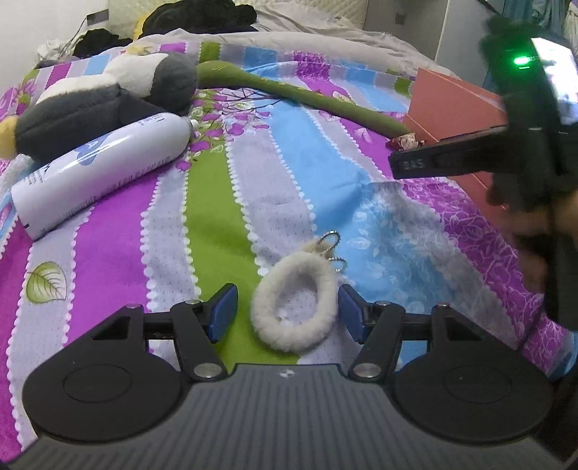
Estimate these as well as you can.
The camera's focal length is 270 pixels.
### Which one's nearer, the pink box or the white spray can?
The white spray can.

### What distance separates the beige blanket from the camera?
76.7 cm.

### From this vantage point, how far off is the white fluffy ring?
14.3 cm.

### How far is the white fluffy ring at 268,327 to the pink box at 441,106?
35.8 cm.

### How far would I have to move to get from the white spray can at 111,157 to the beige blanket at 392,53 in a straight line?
94.9 cm.

